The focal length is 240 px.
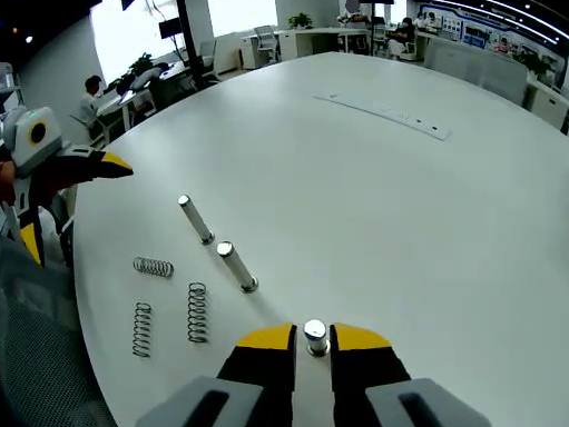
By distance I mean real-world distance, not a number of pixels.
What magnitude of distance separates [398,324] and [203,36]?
5029 millimetres

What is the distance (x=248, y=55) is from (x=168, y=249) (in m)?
4.775

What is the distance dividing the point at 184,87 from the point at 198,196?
8.271ft

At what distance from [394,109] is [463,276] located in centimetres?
36.0

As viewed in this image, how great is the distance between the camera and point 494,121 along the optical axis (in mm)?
354

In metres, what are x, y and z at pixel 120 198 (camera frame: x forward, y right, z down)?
(0.335, -0.286, -0.026)

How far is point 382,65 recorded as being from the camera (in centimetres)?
69.4

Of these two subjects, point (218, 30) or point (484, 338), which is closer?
point (484, 338)

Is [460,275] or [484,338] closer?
[484,338]

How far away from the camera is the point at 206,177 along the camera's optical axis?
0.321 m

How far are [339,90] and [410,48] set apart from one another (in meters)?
4.621

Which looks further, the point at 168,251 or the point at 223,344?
the point at 168,251

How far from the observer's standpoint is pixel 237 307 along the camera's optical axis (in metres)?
0.185

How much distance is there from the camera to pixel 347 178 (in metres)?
0.273

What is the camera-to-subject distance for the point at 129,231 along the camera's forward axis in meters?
0.274

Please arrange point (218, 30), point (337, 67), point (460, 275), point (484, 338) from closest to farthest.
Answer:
point (484, 338) < point (460, 275) < point (337, 67) < point (218, 30)

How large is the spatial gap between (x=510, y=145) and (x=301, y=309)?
0.495m

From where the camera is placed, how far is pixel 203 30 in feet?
10.739

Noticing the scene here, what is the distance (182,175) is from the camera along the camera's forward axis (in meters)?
0.339

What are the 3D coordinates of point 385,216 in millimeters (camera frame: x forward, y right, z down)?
(225, 104, 3)

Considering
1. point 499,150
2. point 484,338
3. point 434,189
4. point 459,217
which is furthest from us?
point 499,150

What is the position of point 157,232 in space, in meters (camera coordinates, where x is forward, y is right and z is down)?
(0.262, -0.159, 0.023)

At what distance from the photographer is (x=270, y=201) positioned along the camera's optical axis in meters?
0.266
